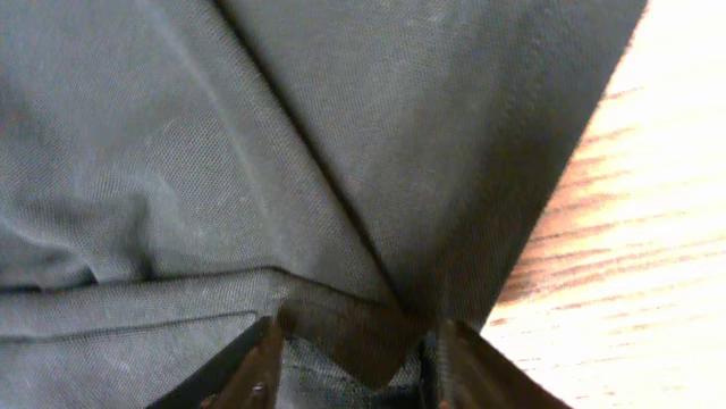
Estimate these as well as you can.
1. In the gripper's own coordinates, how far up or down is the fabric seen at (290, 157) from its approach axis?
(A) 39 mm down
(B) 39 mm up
B
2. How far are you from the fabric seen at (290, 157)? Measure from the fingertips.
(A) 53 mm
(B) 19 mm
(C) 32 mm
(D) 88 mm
A
